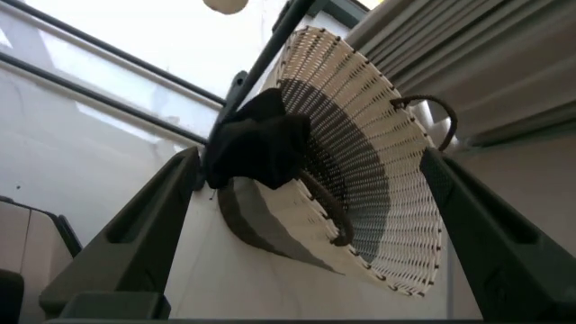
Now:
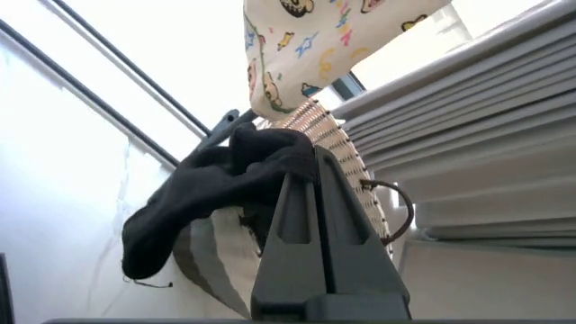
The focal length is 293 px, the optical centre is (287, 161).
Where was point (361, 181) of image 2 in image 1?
[391, 102]
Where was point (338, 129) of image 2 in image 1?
[354, 53]
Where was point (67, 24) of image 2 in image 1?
[52, 36]
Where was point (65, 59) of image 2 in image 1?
[63, 72]
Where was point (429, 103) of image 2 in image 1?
[444, 1]
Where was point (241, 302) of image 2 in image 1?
[306, 252]
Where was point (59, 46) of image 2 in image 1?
[53, 60]
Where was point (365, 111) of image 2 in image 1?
[375, 32]
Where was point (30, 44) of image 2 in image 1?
[26, 66]
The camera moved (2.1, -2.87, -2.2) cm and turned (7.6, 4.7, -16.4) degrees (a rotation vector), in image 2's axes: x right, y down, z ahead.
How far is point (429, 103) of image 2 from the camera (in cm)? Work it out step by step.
Same point in image 1: (444, 1)
Lens distortion: small
Without the rotation = (444, 1) rotated by (-7.6, -4.7, 16.4) degrees = (437, 95)
Disparity in x = 437 − 429 = 8 px, too small to triangulate
Estimated depth ≈ 103.6 cm
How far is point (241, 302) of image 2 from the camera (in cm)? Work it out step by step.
Same point in image 1: (306, 252)
Lens distortion: small
Without the rotation = (306, 252) rotated by (-7.6, -4.7, 16.4) degrees = (249, 295)
Disparity in x = 249 − 241 = 8 px, too small to triangulate
Estimated depth ≈ 65.8 cm
